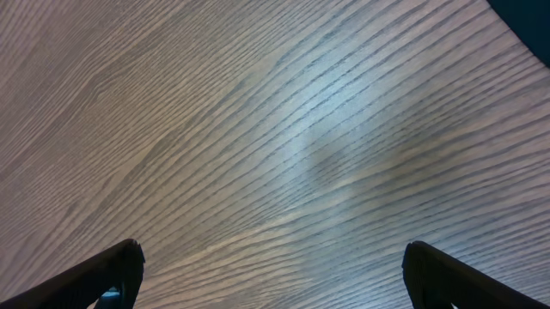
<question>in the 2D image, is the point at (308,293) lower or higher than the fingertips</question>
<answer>Lower.</answer>
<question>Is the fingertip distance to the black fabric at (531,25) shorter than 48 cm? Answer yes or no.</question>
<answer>Yes.</answer>
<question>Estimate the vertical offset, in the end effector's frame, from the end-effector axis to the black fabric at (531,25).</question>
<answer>Up by 7.2 cm.</answer>
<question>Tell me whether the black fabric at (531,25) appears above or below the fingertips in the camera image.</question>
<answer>Above.</answer>
